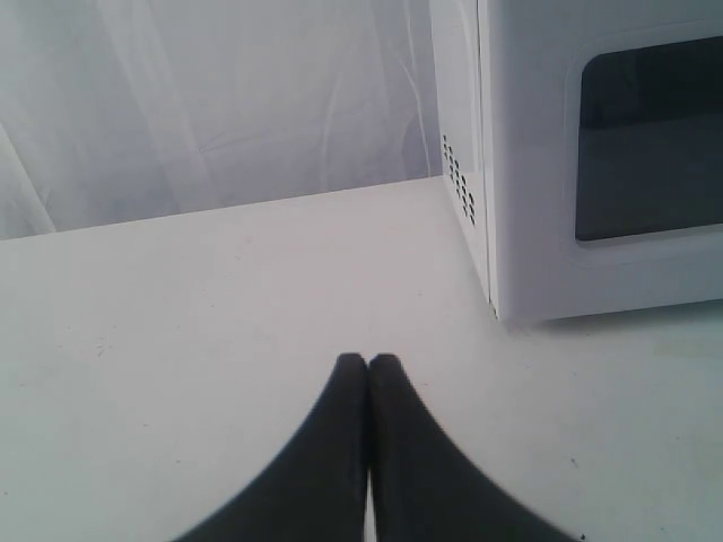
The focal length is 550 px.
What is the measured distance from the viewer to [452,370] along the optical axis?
0.373m

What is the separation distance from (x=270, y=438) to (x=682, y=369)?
0.859ft

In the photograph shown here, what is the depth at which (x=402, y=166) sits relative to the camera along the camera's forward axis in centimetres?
65.8

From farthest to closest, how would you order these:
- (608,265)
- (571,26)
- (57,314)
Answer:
(57,314) → (608,265) → (571,26)

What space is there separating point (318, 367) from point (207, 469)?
0.314 feet

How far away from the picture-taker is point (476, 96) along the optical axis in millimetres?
295

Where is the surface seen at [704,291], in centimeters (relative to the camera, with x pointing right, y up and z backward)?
(21.7, -2.9, -35.4)

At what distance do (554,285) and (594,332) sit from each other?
6.1 centimetres

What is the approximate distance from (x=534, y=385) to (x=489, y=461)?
5.9cm

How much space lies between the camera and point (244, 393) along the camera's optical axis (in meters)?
0.390

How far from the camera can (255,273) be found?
50.1 cm

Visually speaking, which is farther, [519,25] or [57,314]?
[57,314]

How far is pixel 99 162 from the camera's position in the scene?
0.661 m

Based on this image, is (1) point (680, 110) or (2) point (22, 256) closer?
(1) point (680, 110)

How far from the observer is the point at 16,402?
0.429 metres

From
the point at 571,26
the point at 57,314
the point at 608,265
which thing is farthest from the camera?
the point at 57,314

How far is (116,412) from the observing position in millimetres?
402

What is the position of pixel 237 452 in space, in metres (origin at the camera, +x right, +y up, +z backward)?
(-0.077, -0.131, -0.357)

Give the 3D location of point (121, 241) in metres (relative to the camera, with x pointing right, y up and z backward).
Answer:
(-0.254, 0.005, -0.597)

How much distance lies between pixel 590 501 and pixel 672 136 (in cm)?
20.4

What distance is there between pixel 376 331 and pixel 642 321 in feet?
0.591

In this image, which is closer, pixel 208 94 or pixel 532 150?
pixel 532 150

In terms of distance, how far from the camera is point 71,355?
458mm
